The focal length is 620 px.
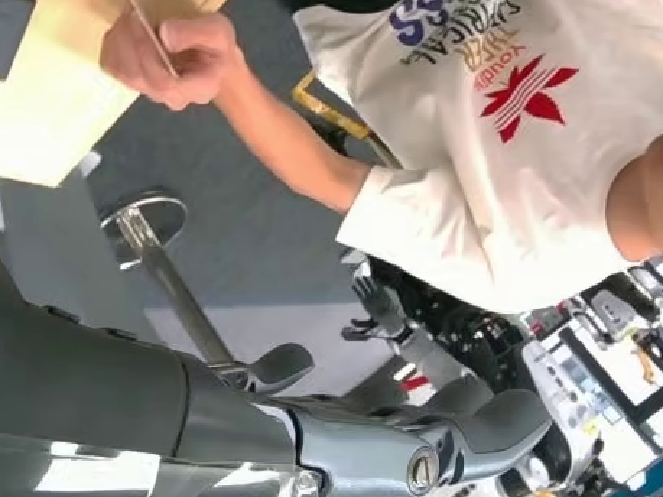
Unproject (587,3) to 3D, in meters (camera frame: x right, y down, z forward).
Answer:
(0.326, -0.312, 0.759)

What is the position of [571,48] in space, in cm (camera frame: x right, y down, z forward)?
(29.8, -24.9, 74.5)

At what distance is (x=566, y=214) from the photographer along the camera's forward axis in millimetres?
708

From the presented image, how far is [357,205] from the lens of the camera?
0.74 metres

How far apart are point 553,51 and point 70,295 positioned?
1.18 metres

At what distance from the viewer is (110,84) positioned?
21.14 inches

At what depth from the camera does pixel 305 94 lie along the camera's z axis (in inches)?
84.23

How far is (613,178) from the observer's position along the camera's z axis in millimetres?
693

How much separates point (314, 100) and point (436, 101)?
4.777ft

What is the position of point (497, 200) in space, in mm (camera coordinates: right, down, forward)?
(200, -58, 733)

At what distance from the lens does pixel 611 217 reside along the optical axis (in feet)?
2.26

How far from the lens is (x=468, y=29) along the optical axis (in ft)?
2.70

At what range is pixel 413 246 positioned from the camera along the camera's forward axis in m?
0.76

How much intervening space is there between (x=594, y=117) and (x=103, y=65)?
0.54m

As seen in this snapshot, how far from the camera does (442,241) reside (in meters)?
0.75
